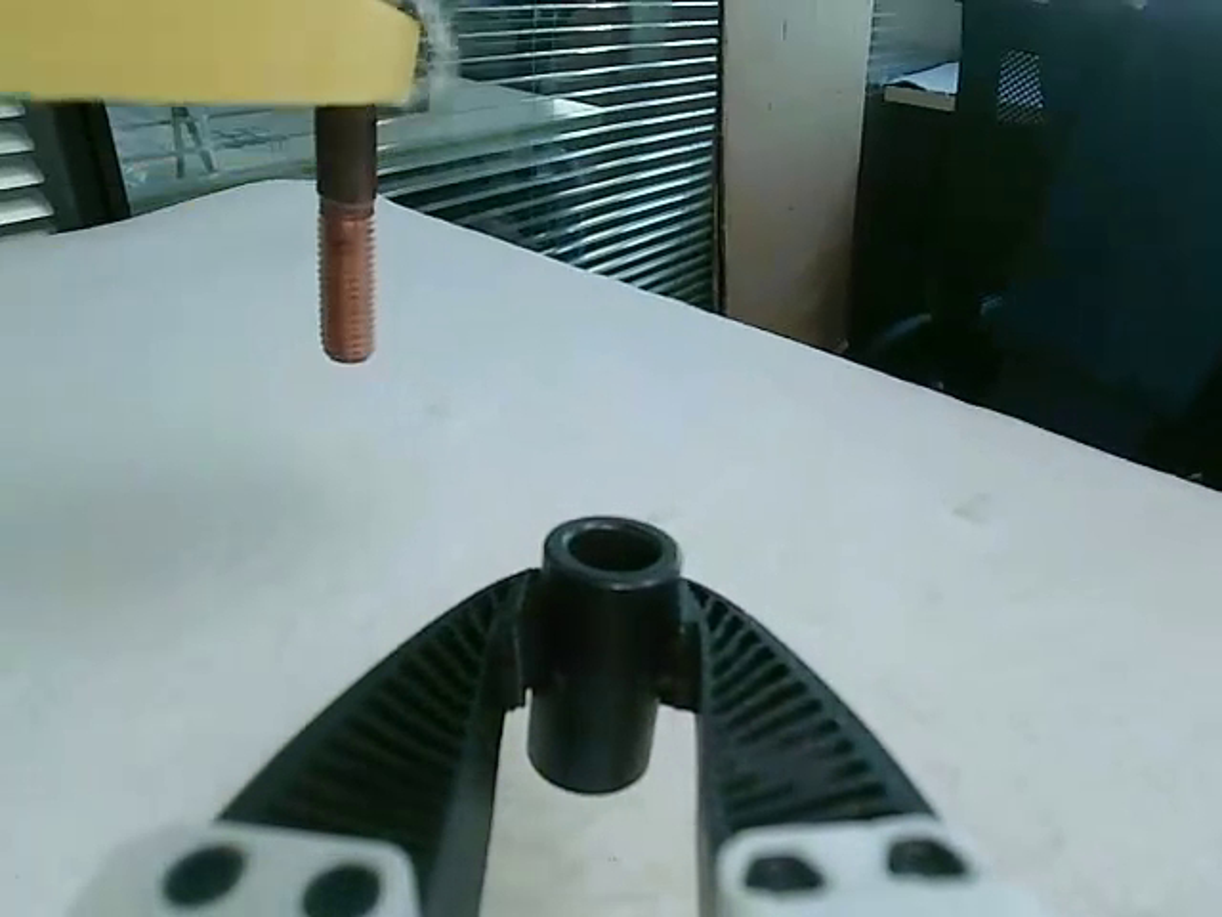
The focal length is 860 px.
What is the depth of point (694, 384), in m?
0.471
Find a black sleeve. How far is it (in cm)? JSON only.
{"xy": [606, 652], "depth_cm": 12.0}
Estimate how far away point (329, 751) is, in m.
0.090
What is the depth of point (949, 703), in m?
0.290
